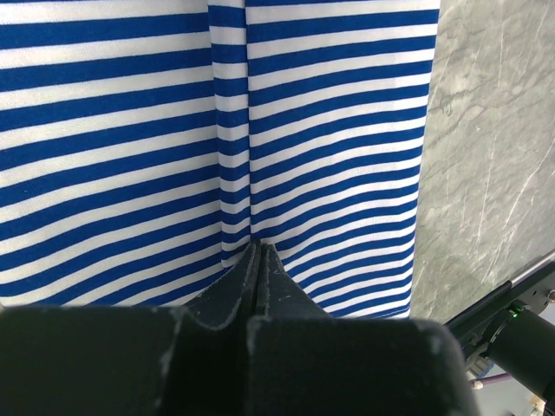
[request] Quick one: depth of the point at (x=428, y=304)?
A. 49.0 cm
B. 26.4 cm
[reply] B
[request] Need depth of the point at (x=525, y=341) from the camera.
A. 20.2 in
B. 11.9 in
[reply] B
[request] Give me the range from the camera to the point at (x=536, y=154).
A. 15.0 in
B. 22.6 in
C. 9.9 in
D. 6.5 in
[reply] C
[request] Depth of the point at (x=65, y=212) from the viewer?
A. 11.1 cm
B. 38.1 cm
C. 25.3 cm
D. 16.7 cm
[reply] A
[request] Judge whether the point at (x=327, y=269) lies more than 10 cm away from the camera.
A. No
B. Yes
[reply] B
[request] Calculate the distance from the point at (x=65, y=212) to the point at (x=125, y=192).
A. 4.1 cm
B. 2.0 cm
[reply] B
